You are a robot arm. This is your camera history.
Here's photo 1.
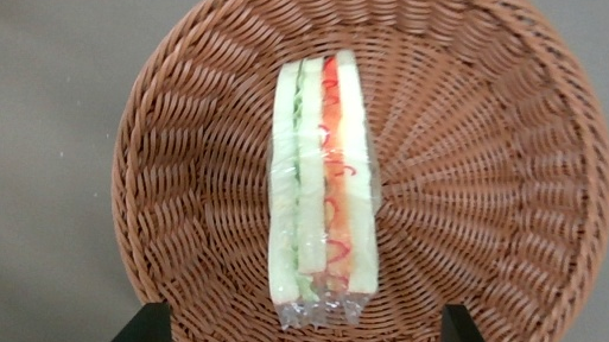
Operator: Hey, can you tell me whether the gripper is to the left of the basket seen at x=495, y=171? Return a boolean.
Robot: True
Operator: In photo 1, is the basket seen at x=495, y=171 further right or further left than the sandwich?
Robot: right
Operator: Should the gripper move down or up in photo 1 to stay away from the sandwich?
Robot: down
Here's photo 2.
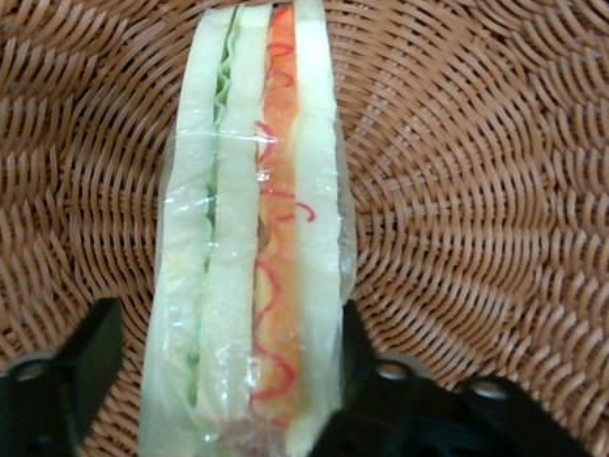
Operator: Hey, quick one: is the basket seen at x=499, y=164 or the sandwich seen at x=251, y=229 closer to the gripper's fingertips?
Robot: sandwich
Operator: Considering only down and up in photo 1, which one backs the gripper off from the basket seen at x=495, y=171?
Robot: down
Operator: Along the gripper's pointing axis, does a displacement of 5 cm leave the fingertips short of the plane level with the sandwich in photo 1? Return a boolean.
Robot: True
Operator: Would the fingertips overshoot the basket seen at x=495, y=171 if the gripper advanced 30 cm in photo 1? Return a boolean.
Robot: True
